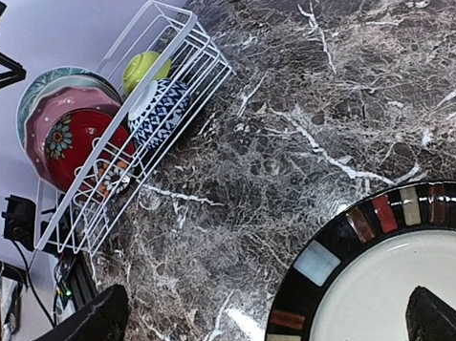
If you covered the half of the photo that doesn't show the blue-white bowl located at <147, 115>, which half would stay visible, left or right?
left
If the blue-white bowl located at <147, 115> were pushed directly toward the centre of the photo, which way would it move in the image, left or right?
right
